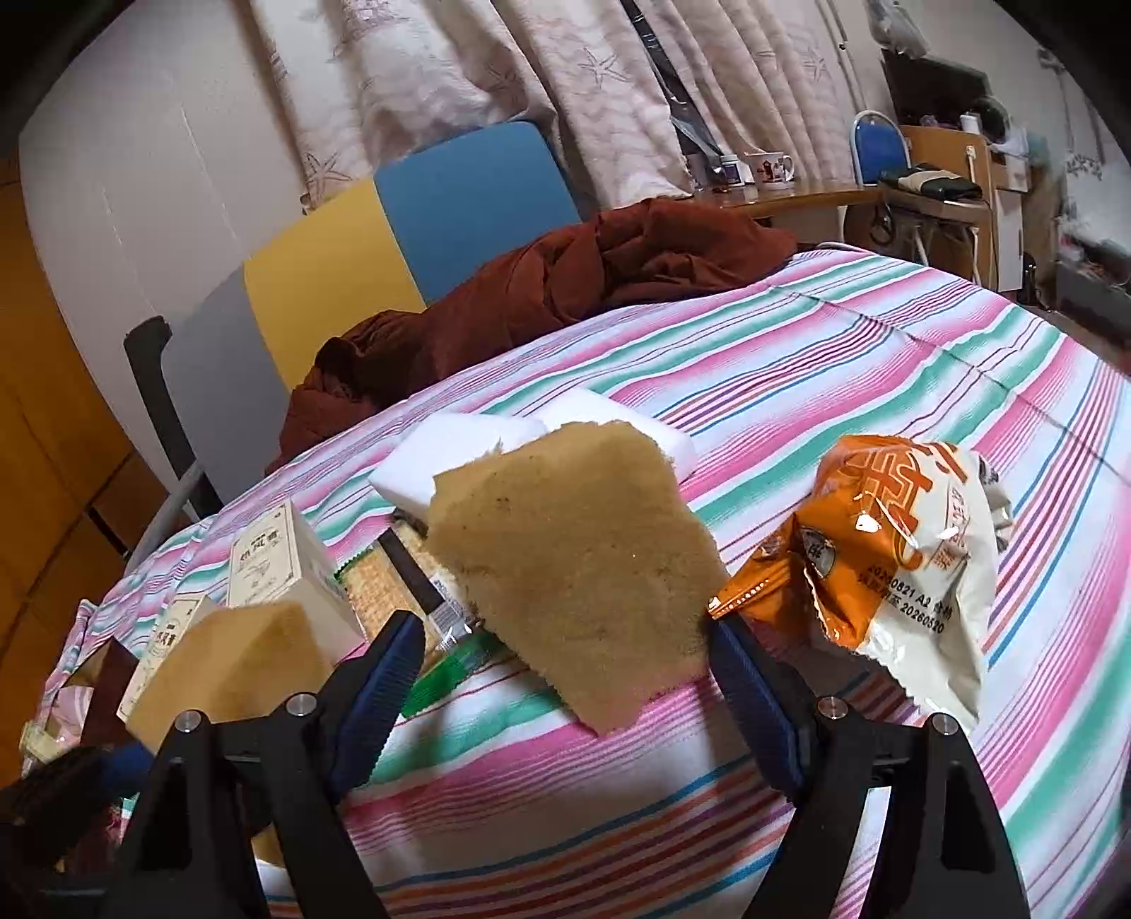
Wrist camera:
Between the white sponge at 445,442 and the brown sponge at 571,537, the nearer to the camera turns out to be the brown sponge.
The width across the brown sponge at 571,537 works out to 54 millimetres.
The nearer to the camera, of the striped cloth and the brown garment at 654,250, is the striped cloth.
